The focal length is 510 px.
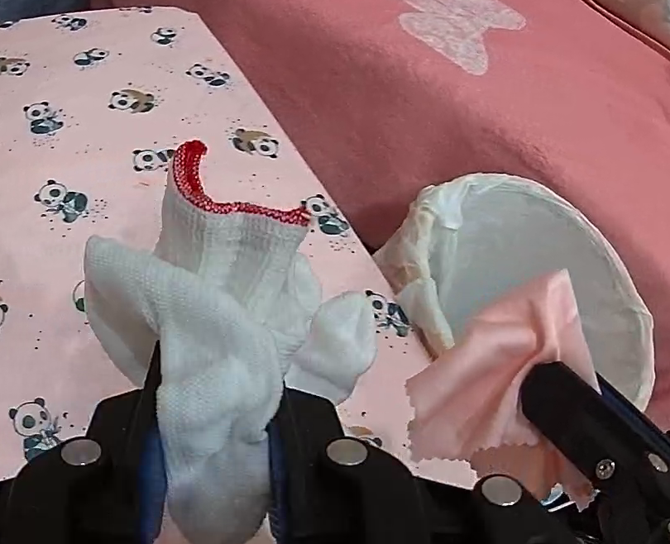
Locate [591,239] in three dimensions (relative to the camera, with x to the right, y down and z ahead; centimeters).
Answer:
(24.4, -2.5, 43.7)

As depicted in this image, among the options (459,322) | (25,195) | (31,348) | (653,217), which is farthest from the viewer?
(459,322)

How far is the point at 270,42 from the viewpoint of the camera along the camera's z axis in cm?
50.1

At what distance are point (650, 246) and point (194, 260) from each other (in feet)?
1.565

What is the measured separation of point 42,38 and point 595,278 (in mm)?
551

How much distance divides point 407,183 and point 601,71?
38.0cm

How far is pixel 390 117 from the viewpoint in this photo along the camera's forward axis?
1.602ft

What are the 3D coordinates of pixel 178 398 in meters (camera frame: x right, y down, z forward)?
(-0.027, 0.023, 0.084)

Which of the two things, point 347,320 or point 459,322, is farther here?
point 459,322

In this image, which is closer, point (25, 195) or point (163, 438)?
point (163, 438)

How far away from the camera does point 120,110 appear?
34.0cm

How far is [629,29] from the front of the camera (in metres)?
0.819

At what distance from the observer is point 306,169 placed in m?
0.368

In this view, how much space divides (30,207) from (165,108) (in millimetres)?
136

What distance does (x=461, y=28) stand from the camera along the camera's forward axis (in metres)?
0.521

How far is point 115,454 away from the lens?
7.5 cm

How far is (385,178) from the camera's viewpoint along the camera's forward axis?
525 millimetres

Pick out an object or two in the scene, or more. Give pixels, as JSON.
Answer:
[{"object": "red cuff", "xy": [222, 206]}]
